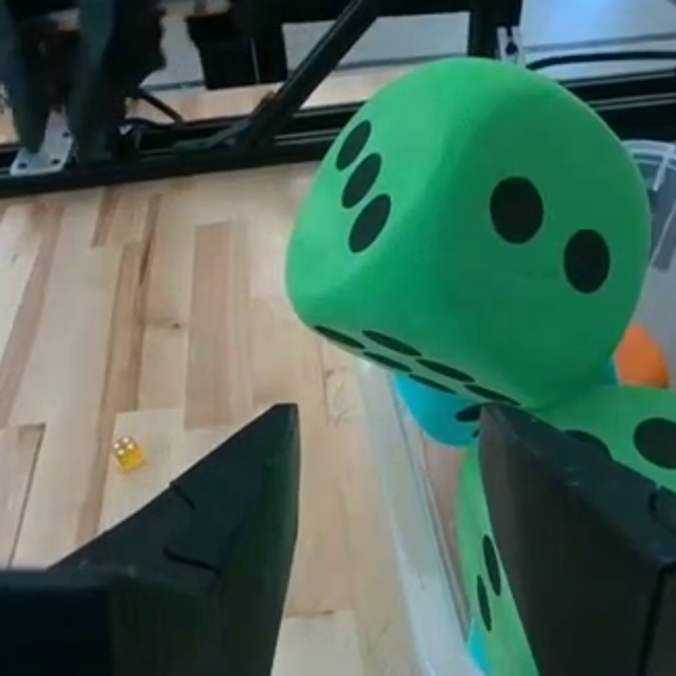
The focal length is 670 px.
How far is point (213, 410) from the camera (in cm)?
41.9
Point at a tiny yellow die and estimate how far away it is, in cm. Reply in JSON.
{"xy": [131, 457], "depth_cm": 39.3}
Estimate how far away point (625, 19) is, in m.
3.014
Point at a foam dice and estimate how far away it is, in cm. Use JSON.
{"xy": [466, 259], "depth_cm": 16.0}
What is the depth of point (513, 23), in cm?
57.4
